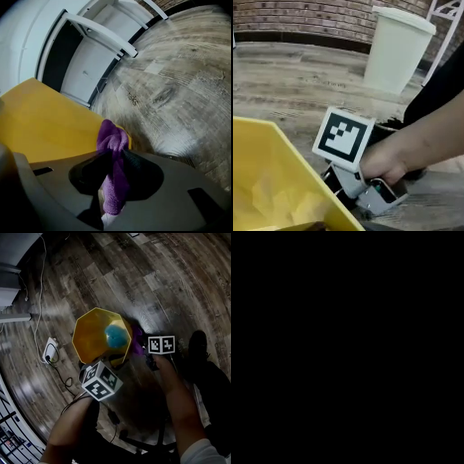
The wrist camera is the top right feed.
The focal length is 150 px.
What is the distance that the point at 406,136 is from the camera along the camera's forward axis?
0.676 feet

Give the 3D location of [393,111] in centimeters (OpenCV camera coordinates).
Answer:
(21.6, -2.3, 72.7)

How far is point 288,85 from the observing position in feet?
2.30

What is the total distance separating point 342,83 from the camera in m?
0.83

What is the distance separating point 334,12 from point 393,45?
76.7 centimetres

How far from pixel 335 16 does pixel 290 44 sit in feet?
1.47

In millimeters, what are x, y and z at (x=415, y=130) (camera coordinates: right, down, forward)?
(96, 18, 205)

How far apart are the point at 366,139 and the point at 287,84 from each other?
640mm

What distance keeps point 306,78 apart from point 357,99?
294 millimetres

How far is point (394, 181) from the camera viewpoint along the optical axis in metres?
0.21

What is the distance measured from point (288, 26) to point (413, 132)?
1444 millimetres

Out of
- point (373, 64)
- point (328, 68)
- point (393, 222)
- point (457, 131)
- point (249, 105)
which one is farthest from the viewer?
point (328, 68)

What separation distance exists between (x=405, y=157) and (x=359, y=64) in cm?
105.5

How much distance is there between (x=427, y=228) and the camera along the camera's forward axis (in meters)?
0.32

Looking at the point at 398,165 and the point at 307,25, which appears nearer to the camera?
the point at 398,165

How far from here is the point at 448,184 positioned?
1.482ft

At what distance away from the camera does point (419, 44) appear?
0.71 m

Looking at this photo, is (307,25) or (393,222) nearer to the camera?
(393,222)

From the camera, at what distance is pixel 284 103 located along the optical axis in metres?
0.59

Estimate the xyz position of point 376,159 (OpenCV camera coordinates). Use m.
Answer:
(0.039, 0.060, 0.201)

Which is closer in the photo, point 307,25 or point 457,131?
point 457,131

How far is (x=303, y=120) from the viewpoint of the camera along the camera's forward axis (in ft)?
1.75

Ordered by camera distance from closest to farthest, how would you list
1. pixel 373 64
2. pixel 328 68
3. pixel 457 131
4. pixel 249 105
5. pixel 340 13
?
pixel 457 131
pixel 249 105
pixel 373 64
pixel 328 68
pixel 340 13
